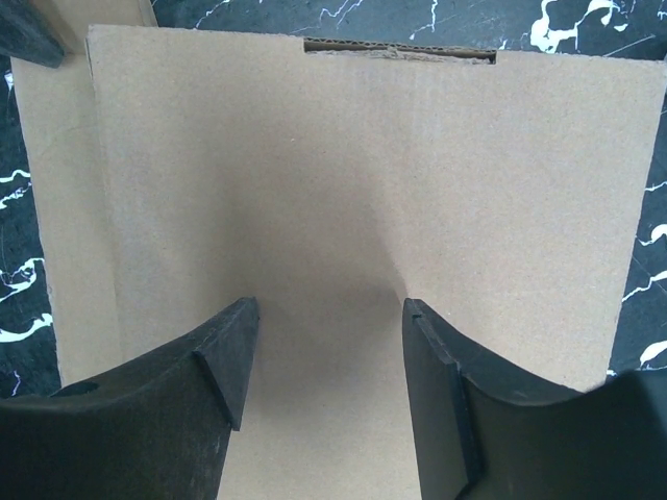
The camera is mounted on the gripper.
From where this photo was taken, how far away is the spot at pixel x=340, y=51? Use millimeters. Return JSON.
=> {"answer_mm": 134}
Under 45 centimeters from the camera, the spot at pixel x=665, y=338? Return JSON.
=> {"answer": true}
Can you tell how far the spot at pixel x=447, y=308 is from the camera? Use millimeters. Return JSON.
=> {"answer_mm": 157}
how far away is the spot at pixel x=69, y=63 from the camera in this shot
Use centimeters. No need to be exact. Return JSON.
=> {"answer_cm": 18}
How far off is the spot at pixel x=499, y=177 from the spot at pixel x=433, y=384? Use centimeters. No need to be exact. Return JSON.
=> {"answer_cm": 8}
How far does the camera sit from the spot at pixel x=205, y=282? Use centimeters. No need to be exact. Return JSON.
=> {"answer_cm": 15}
